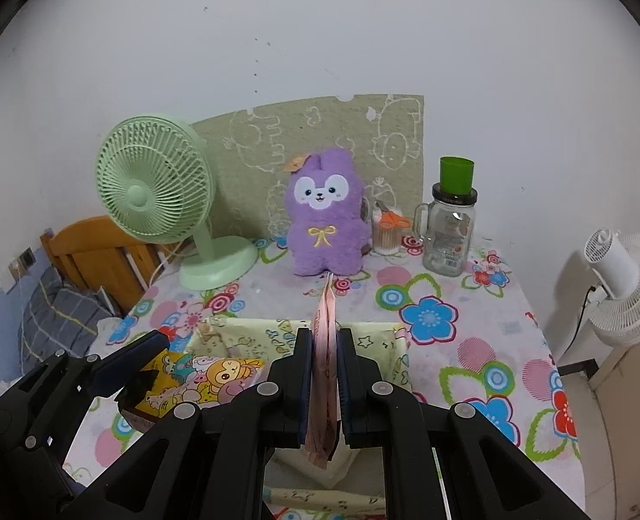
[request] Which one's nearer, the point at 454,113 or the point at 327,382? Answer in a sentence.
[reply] Of the point at 327,382 and the point at 454,113, the one nearer the lens is the point at 327,382.
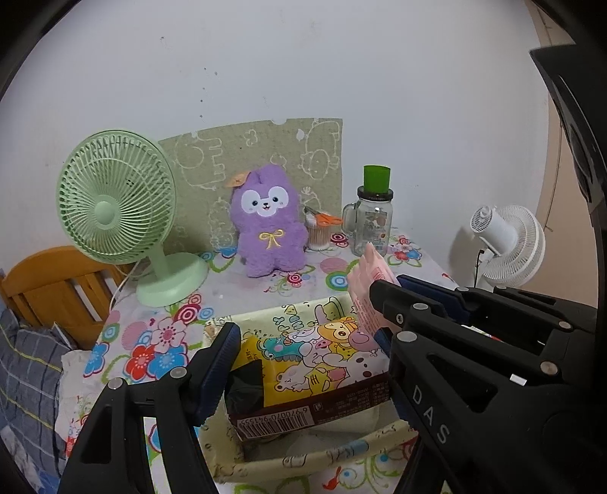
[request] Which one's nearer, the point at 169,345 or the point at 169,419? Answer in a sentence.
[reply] Of the point at 169,419 and the point at 169,345, the one nearer the lens is the point at 169,419.
